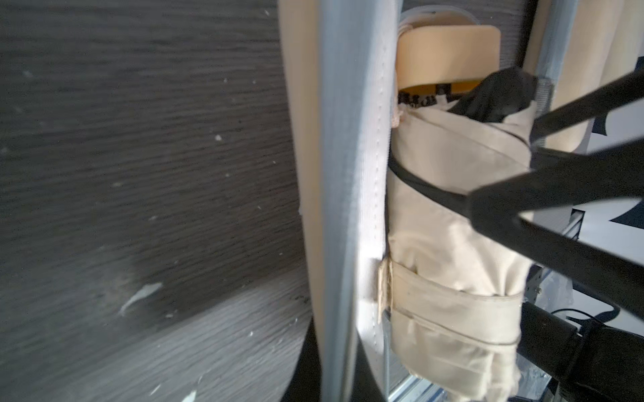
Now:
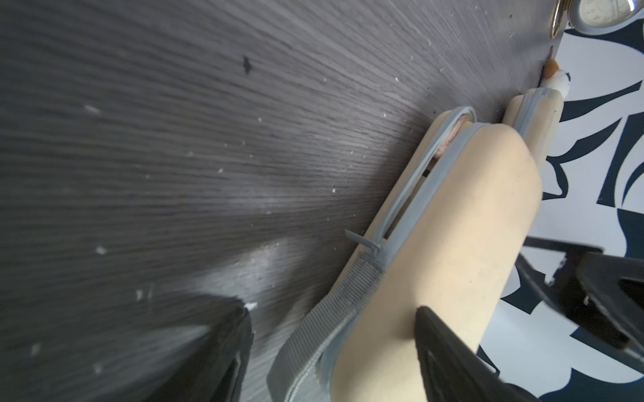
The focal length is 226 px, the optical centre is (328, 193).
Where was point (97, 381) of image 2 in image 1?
out of view
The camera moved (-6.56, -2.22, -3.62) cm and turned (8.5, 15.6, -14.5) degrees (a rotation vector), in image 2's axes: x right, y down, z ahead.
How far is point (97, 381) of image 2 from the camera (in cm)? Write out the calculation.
Match in image 1: out of view, so can't triangulate
Depth ≈ 6.6 cm
